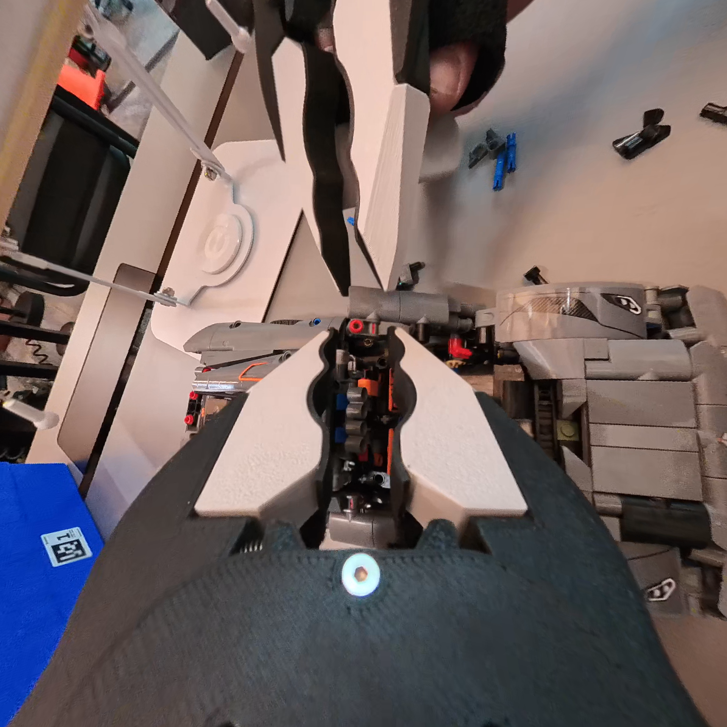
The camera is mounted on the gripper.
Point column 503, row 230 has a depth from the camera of 0.19 m.
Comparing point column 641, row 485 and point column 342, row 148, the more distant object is point column 342, row 148.
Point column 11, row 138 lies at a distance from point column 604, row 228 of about 0.31 m.
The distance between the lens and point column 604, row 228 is 0.17 m.
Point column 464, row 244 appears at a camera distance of 0.20 m.
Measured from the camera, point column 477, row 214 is 0.20 m away.
